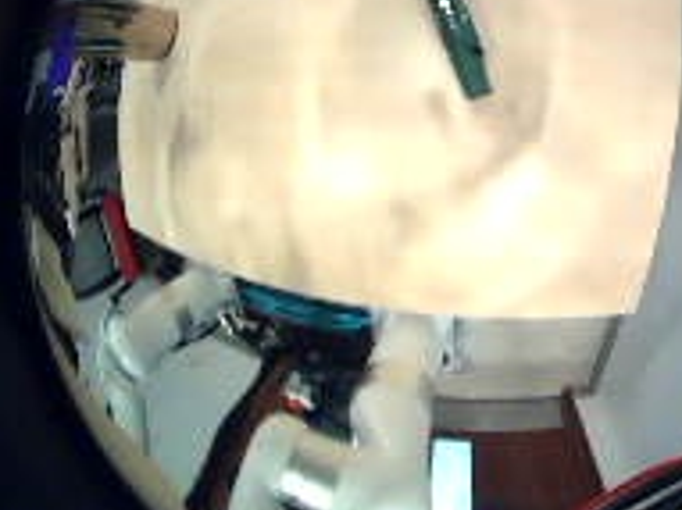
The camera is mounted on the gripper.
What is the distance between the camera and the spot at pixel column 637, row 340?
25.5 inches

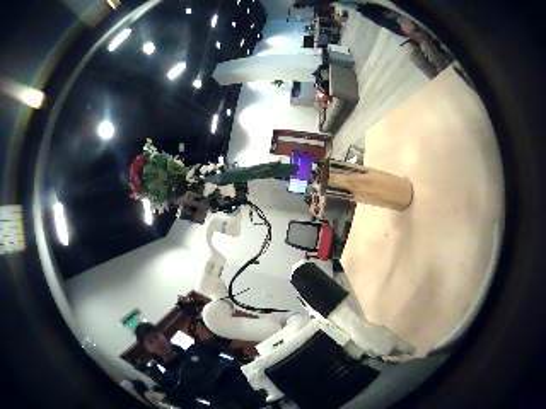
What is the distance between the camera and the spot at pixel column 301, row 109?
149.5 inches

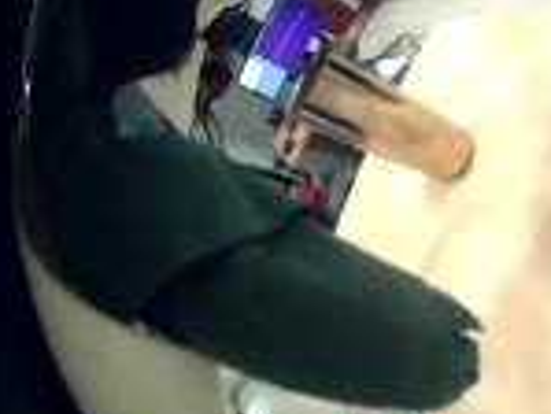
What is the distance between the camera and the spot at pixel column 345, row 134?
14.2 inches

